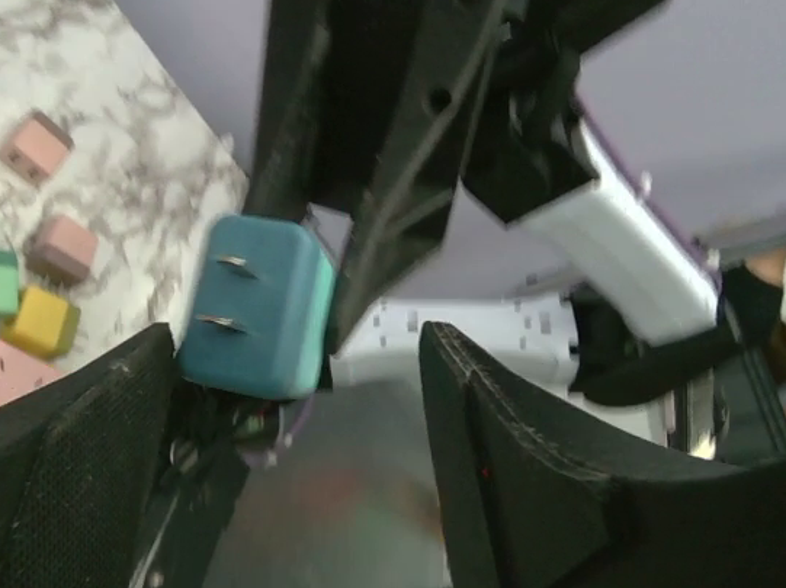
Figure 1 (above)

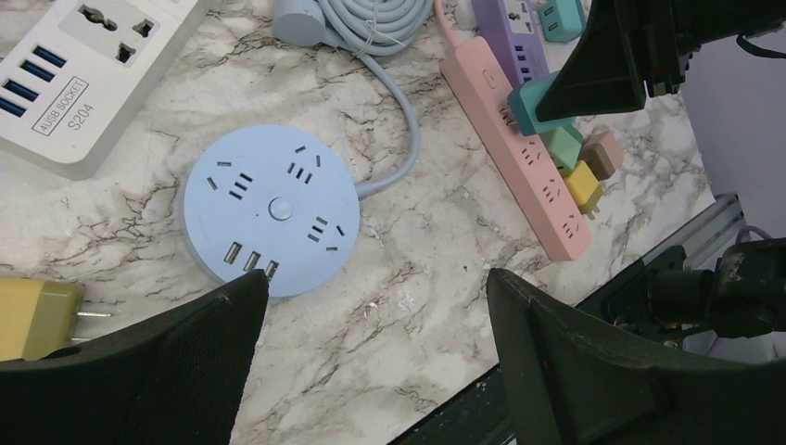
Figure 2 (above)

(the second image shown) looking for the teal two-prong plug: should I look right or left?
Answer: right
